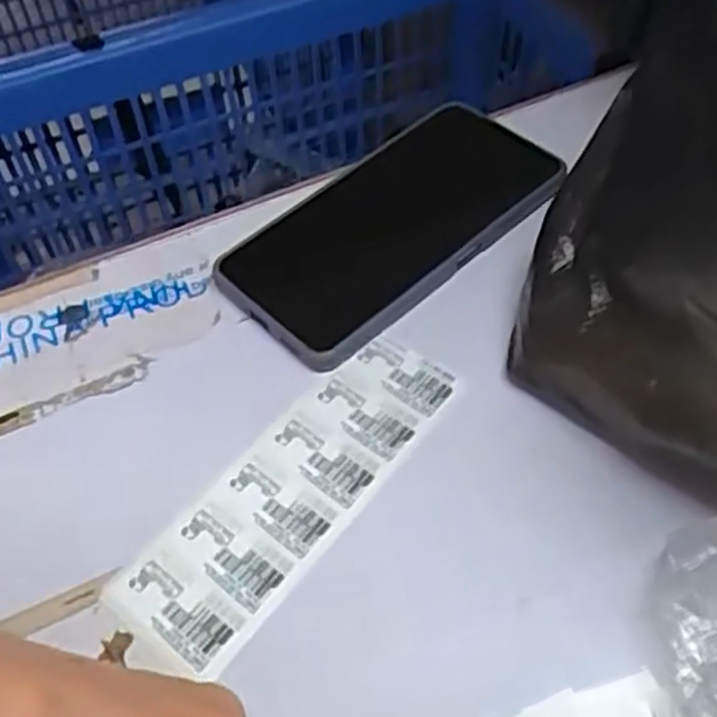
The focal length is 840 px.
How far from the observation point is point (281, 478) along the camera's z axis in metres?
0.327

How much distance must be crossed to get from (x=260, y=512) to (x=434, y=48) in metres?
0.964

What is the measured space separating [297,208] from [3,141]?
2.387ft

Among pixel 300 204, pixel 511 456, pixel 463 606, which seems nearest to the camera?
pixel 463 606

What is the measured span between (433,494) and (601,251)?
4.34 inches

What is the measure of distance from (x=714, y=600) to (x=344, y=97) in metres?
1.008

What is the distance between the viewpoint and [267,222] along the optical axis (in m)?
0.402

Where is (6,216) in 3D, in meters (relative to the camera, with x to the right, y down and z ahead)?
(-0.456, -0.183, 1.084)

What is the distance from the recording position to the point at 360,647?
0.937 ft

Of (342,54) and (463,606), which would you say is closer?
(463,606)

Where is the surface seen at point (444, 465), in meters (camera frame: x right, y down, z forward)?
(0.033, 0.041, 0.324)

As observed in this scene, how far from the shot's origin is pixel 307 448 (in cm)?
33.4

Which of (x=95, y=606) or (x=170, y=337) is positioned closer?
(x=95, y=606)

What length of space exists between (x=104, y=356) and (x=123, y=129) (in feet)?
2.452

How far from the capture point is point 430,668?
280mm

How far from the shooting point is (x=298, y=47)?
106.8 centimetres

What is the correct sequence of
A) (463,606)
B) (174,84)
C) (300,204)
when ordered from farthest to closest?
(174,84), (300,204), (463,606)

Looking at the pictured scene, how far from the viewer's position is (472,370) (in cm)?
35.4

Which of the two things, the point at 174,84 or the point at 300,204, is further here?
the point at 174,84

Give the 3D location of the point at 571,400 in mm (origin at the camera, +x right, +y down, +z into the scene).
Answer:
(82, 16, 325)

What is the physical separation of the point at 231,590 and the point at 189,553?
0.022 meters

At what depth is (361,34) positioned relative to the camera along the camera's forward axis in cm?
108.1

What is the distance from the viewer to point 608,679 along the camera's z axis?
279 mm
